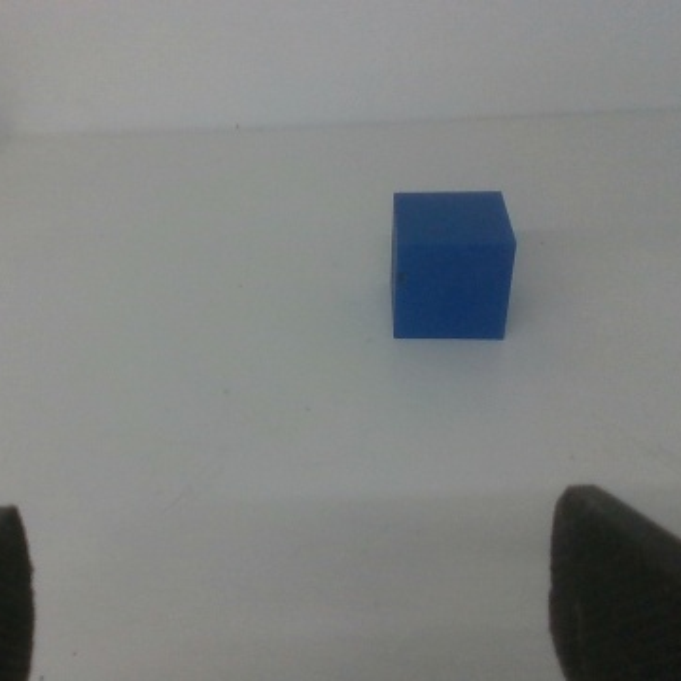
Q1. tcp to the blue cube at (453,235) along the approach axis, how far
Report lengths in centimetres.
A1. 25

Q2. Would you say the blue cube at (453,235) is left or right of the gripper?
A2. right

